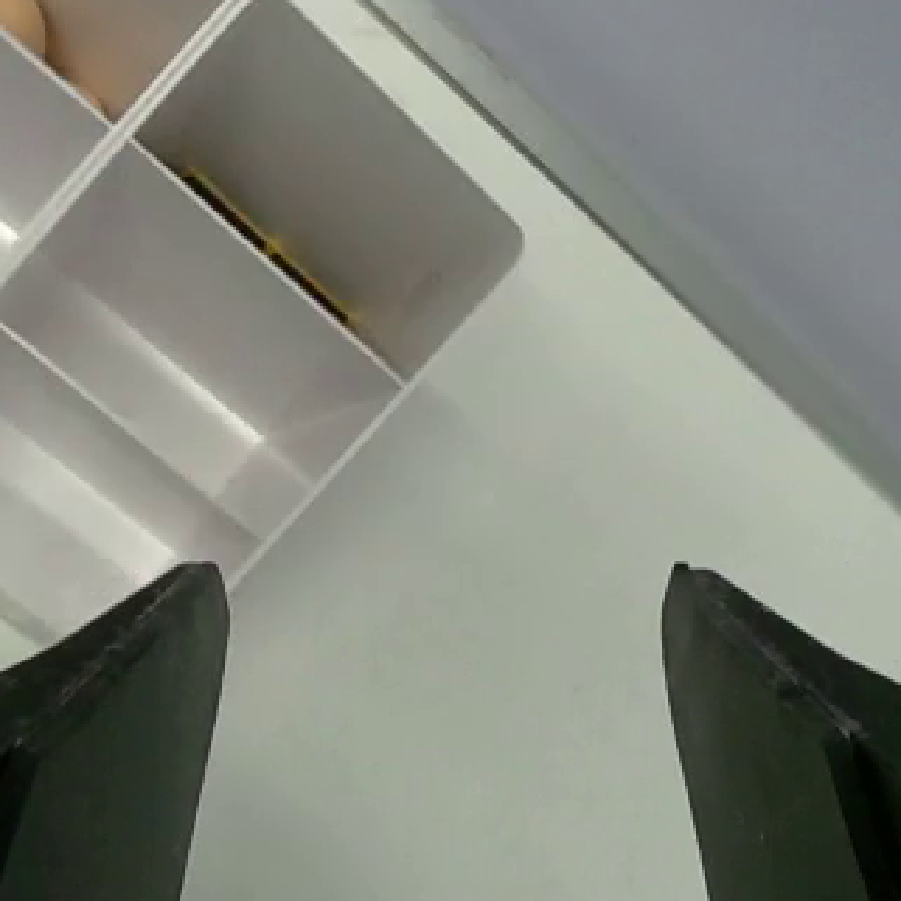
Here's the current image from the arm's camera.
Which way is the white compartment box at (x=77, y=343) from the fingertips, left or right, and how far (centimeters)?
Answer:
12.0 centimeters left to line up with the white compartment box at (x=77, y=343).
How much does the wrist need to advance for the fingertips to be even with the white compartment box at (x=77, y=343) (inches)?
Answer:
The white compartment box at (x=77, y=343): 7.0 inches.
